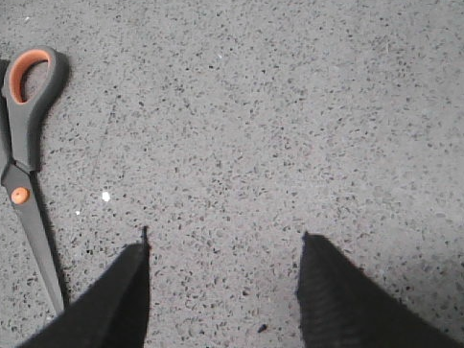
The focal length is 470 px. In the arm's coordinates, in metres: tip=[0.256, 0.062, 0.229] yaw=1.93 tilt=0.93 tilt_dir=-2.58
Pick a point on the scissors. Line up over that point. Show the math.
Scissors: at (10, 137)
Where the gripper would land: (296, 342)
Error right in the image ≈ -0.165 m
Error up in the image ≈ 0.128 m
Image right, in the arm's axes = (cos(yaw), sin(yaw)) = (cos(1.93), sin(1.93)) = (-0.352, 0.936)
Image up, in the arm's axes = (-sin(yaw), cos(yaw)) = (-0.936, -0.352)
Move = error right × image right + error up × image up = -0.165 × (-0.352, 0.936) + 0.128 × (-0.936, -0.352) = (-0.062, -0.199) m
New position = tip + move = (0.256, 0.062) + (-0.062, -0.199) = (0.194, -0.137) m
Length of the move = √((-0.062)² + (-0.199)²) = 0.208 m
Lined up before the move (within 0.02 m)? 0.208 ≥ 0.02, so no
